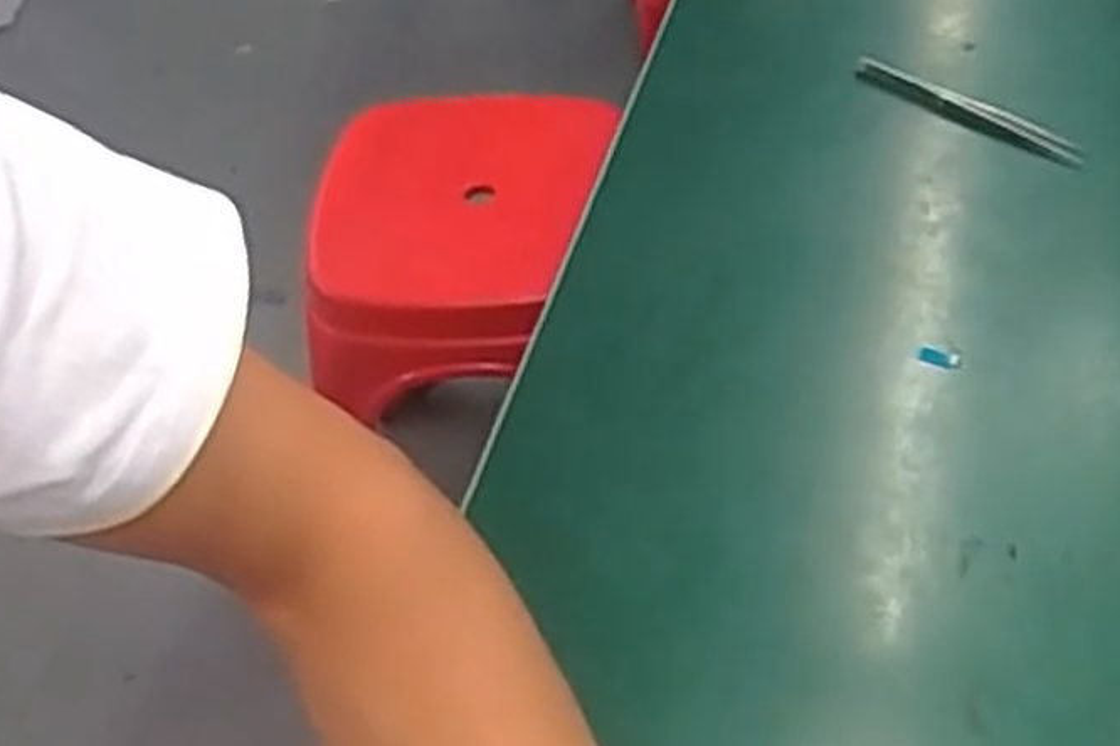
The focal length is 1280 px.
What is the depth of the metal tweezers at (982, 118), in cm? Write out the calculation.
Opposite edges: (857, 60), (1083, 159)
True size across the line of sight ≈ 12.6 cm
Size in the image = √((1083 − 857)² + (159 − 60)²) = 247 px
Depth = focal length × true size / size in the image = 1280 × 12.6 / 247 = 65.3 cm
